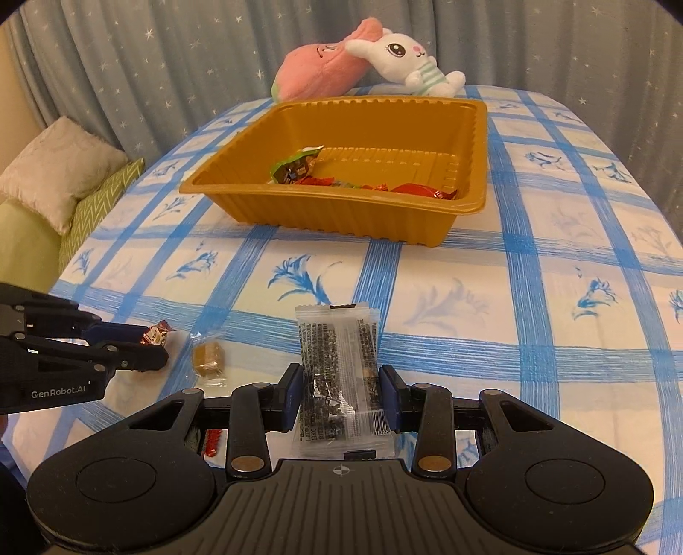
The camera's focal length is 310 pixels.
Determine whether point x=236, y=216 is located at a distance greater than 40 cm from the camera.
No
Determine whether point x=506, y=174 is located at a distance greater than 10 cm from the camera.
Yes
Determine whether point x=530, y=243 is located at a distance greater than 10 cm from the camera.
Yes
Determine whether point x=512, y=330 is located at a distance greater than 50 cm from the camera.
No
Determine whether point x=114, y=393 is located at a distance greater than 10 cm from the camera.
Yes
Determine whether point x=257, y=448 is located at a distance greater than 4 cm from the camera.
Yes
